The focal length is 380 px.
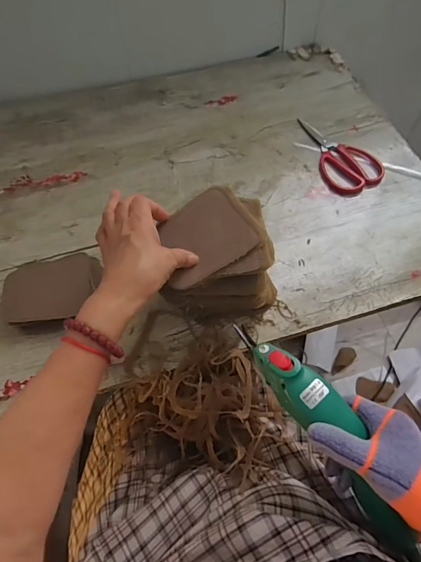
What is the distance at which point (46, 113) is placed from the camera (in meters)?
0.739

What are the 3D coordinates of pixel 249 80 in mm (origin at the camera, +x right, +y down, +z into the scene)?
(83, -423, 804)

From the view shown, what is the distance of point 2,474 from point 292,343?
35.42 inches

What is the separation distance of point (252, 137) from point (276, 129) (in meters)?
0.051

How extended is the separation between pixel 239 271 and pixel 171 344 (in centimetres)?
14.3

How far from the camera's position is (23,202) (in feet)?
2.077

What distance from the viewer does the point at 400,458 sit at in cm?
30.3

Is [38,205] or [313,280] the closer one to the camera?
[313,280]

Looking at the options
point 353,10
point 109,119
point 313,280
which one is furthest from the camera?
point 353,10

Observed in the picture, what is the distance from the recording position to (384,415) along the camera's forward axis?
333mm

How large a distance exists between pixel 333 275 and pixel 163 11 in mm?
610

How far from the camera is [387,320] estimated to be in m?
1.102

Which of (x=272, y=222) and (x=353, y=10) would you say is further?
(x=353, y=10)

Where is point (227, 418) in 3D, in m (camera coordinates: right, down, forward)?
(0.020, 0.167, 0.466)

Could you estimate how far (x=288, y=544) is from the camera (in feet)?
1.070

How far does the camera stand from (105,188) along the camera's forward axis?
64.1 cm

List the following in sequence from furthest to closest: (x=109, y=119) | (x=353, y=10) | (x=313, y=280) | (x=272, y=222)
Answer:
(x=353, y=10) → (x=109, y=119) → (x=272, y=222) → (x=313, y=280)

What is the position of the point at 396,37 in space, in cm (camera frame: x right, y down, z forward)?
(61.2, -80.1, 125.8)

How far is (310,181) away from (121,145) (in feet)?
1.131

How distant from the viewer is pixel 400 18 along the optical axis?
121.9 centimetres

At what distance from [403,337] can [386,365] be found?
11.5 centimetres

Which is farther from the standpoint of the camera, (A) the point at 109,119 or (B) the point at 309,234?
(A) the point at 109,119

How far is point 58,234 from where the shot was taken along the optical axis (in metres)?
0.593
